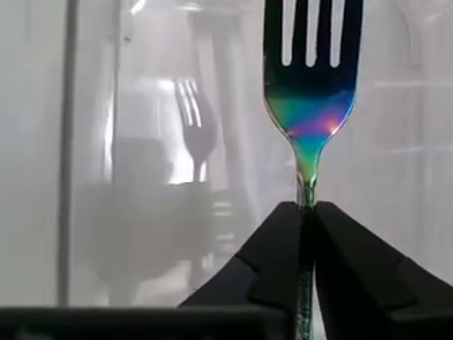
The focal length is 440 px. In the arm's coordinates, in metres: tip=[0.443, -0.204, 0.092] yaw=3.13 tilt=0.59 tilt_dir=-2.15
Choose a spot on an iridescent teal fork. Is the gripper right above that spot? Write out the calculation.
Iridescent teal fork: at (309, 91)
Where the gripper would land: (221, 214)
Offset right in the image ≈ -0.001 m
Offset up in the image ≈ 0.032 m
Image right, in the arm's axes = (cos(yaw), sin(yaw)) = (cos(3.13), sin(3.13)) = (-1.000, 0.012)
Image up, in the arm's axes = (-sin(yaw), cos(yaw)) = (-0.012, -1.000)
Move = offset right × image right + offset up × image up = -0.001 × (-1.000, 0.012) + 0.032 × (-0.012, -1.000) = (0.001, -0.032) m
New position = tip + move = (0.443, -0.204) + (0.001, -0.032) = (0.444, -0.236) m
Length of the move = √(0.001² + (-0.032)²) = 0.032 m
Lined up (within 0.02 m)? 0.032 ≥ 0.02, so no
